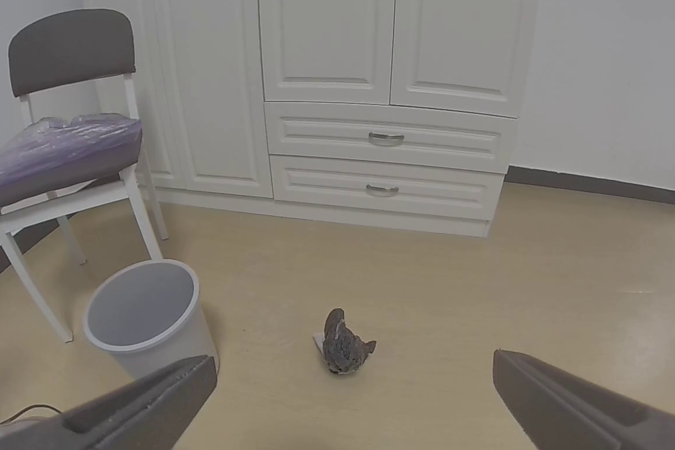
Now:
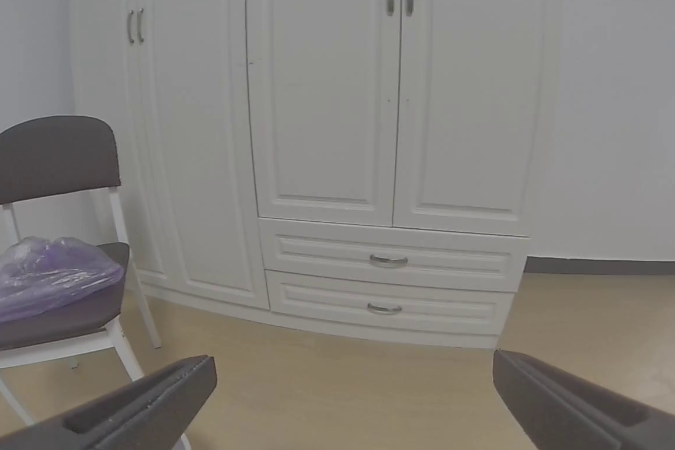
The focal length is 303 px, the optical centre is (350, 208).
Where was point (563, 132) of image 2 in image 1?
[555, 46]
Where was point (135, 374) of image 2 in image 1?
[146, 229]
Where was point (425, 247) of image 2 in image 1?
[421, 125]
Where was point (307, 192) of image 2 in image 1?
[311, 73]
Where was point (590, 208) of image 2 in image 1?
[580, 123]
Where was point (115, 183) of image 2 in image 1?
[130, 69]
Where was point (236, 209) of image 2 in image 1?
[243, 95]
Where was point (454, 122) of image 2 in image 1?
[446, 6]
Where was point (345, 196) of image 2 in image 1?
[346, 75]
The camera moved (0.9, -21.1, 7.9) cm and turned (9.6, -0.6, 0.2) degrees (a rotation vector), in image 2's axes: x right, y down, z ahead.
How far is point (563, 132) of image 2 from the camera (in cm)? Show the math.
In image 1: (555, 46)
Lens distortion: too large to triangulate
Depth ≈ 114.5 cm
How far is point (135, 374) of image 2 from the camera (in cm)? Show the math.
In image 1: (146, 229)
Lens distortion: too large to triangulate
Depth ≈ 52.3 cm
